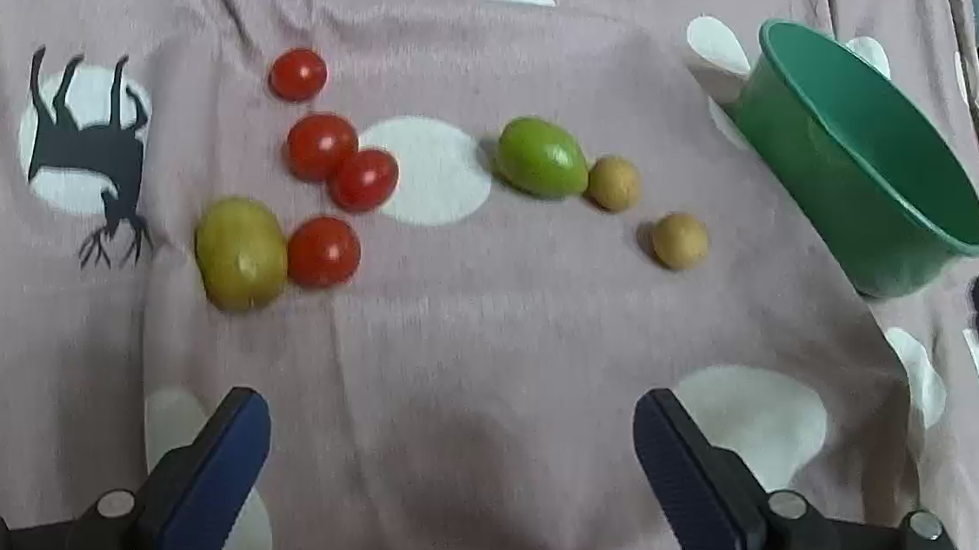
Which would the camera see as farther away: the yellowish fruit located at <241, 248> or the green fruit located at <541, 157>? green fruit
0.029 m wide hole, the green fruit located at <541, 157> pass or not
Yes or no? No
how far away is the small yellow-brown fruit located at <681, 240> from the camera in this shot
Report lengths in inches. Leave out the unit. 9
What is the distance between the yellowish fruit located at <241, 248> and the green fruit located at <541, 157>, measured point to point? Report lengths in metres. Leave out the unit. 0.13
